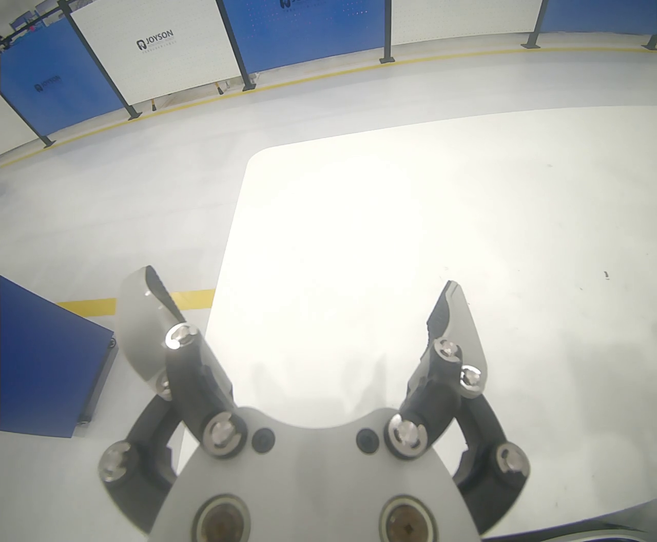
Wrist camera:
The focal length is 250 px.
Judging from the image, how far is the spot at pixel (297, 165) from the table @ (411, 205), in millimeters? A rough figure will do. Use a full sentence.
The segment joining the spot at pixel (297, 165) and the table @ (411, 205) has a length of 241 mm.
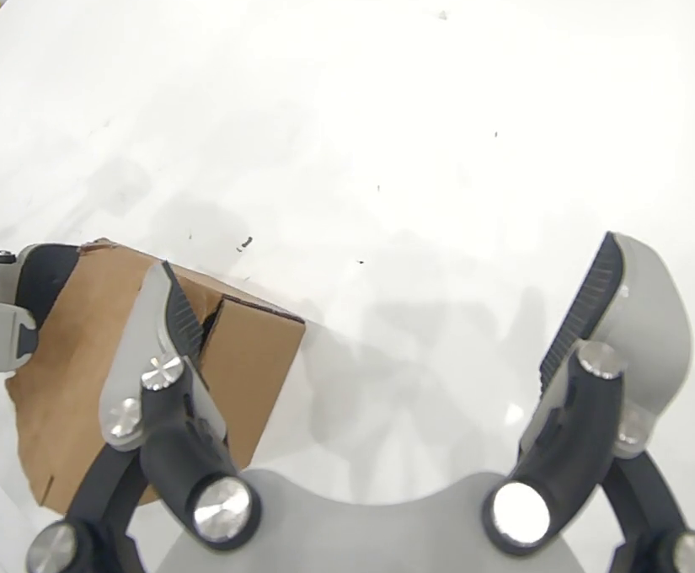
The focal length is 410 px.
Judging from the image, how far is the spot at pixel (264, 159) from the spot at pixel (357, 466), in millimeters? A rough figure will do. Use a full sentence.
The segment joining the spot at pixel (264, 159) and the spot at pixel (357, 466) has a length of 193 mm.
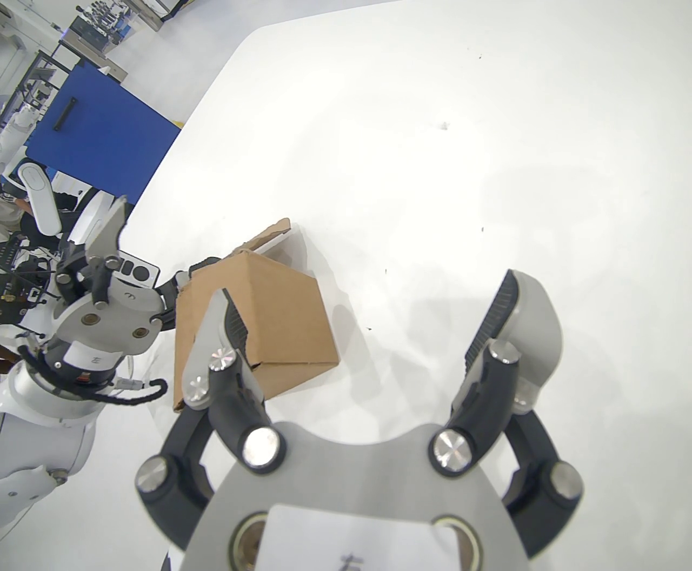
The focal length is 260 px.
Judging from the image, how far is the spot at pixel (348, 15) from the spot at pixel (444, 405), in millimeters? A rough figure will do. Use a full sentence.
The segment joining the spot at pixel (348, 15) and the spot at pixel (444, 405) has a length of 508 mm.
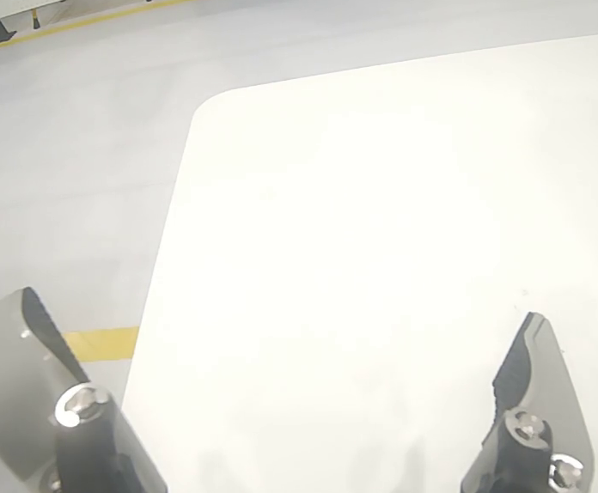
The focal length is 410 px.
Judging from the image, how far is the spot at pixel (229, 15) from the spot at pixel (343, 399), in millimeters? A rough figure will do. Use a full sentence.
The segment joining the spot at pixel (229, 15) and the spot at pixel (343, 399) has a length of 2641 mm.
